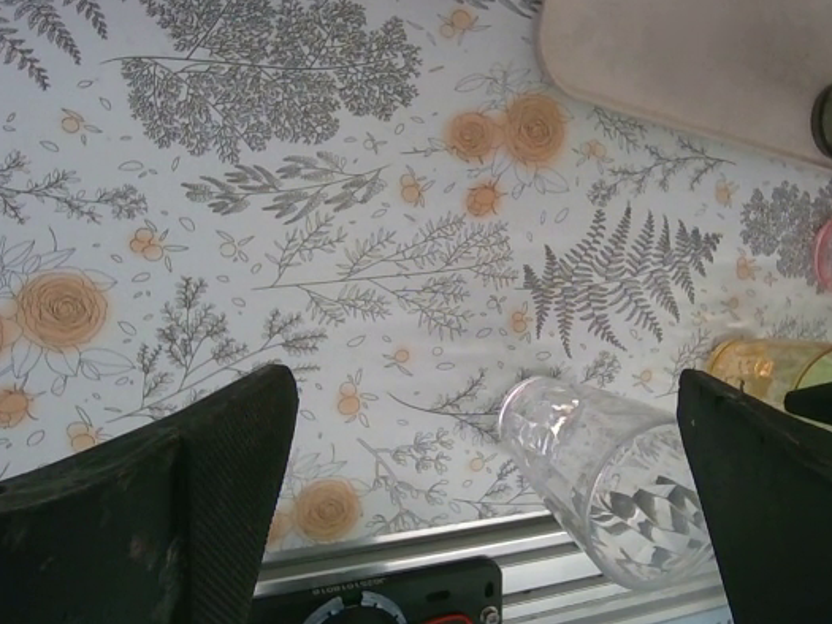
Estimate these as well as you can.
Along the tool axis, the tray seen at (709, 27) sits beyond the tool tip by 334 millimetres.
Aligning the TCP with the tray requires a shift to the right.
